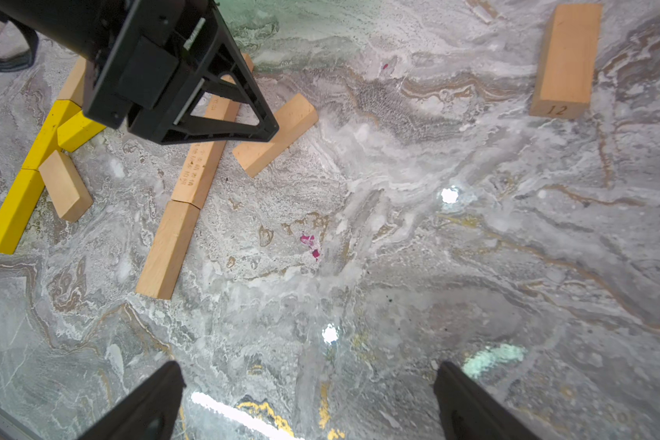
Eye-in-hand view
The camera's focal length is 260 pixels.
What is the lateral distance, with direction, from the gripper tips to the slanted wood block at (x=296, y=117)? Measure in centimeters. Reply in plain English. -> To line the gripper up with the slanted wood block at (x=296, y=117), it needs to move 1.0 centimetres to the left.
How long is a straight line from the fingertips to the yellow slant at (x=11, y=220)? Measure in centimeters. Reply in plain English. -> The distance separating the yellow slant at (x=11, y=220) from the fingertips is 37.9 centimetres.
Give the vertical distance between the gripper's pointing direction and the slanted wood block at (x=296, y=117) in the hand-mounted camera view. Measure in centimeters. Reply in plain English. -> In the tool frame, the up-or-down offset from the tool line to the slanted wood block at (x=296, y=117) is 6.8 centimetres up.
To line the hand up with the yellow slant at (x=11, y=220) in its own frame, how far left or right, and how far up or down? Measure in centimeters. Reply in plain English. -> The sideways and vertical offset from the gripper's axis to the yellow slant at (x=11, y=220) is 32.4 centimetres to the left and 3.3 centimetres down.
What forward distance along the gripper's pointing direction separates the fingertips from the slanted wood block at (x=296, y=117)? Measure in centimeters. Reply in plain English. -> The gripper's remaining advance to be level with the slanted wood block at (x=296, y=117) is 16.9 centimetres.
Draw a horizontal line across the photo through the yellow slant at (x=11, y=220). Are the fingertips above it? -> No.
